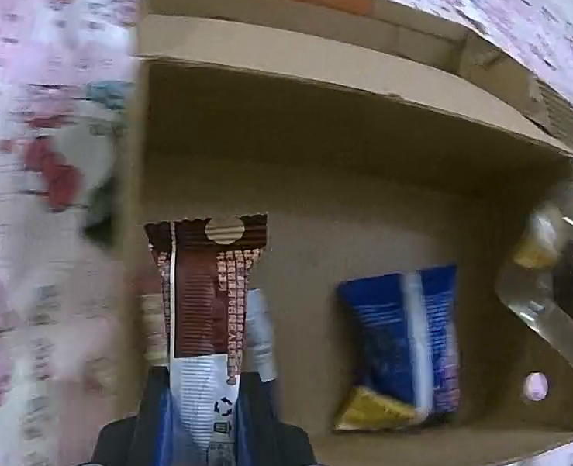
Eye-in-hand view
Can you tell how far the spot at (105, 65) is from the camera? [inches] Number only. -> 14
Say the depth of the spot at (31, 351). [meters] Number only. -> 0.24
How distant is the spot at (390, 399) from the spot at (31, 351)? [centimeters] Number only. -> 22
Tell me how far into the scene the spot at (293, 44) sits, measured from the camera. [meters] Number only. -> 0.28
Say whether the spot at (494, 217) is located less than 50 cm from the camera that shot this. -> Yep.
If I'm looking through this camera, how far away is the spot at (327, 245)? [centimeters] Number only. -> 31
